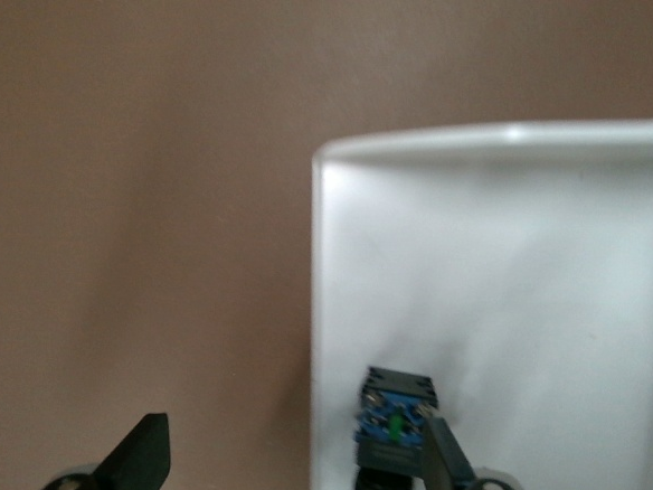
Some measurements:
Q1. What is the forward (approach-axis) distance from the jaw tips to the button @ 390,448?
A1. 0.034 m in the pointing direction.

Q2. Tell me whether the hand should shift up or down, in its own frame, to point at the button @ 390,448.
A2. It's down in the gripper's frame.

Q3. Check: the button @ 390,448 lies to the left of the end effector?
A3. no

